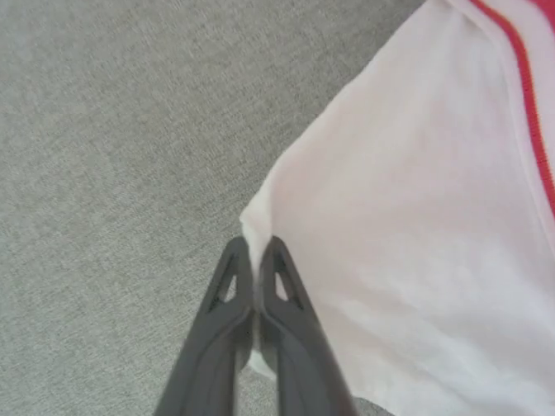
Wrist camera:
20 cm — is pixel (x=437, y=134) closer than that to the camera? (Y/N)
Y
Which object, the white sleeve at (x=421, y=266) or pixel (x=234, y=132), has more distance to the camera?
pixel (x=234, y=132)
Which is closer: pixel (x=87, y=373), pixel (x=425, y=144)?
pixel (x=425, y=144)
how far away is pixel (x=301, y=91) from the camera in this shot
around 17.1 cm
